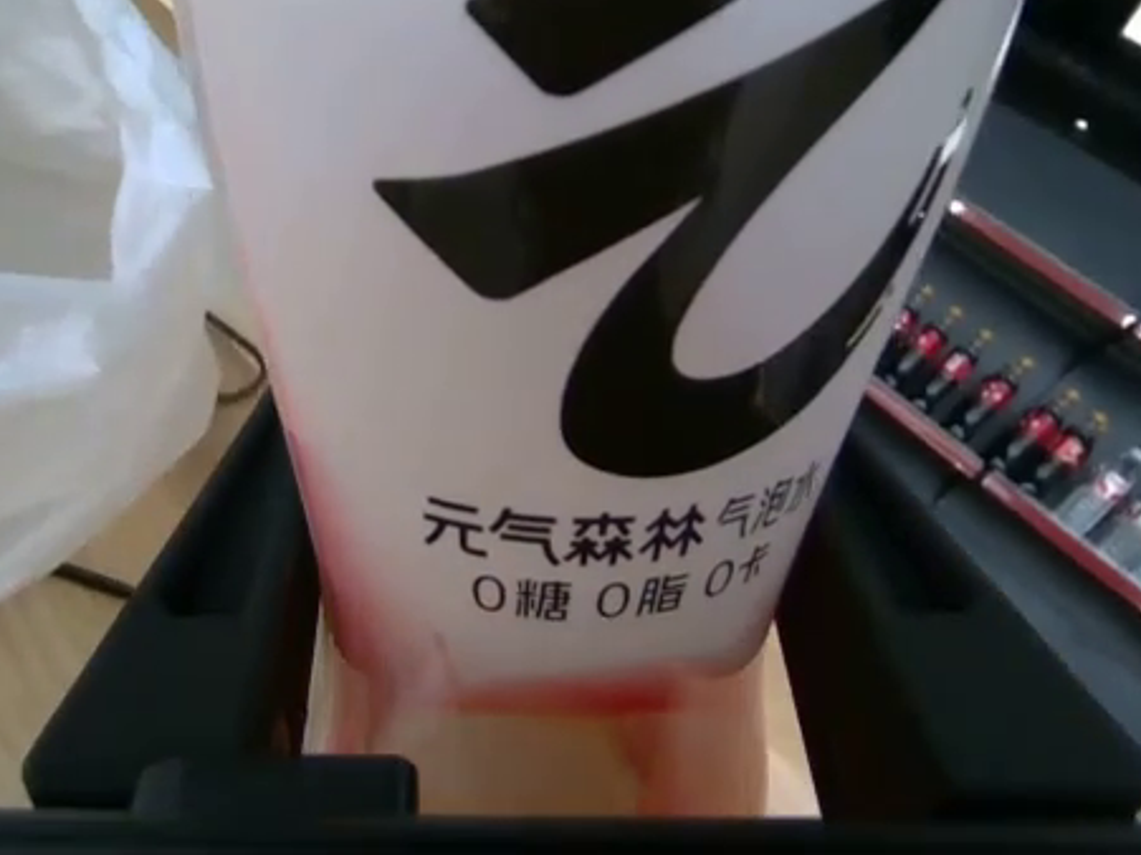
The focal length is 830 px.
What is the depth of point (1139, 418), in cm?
151.4
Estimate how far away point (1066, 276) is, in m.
1.594
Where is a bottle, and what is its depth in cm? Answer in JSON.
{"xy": [1096, 497], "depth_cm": 151.7}
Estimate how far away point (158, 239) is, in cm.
21.8
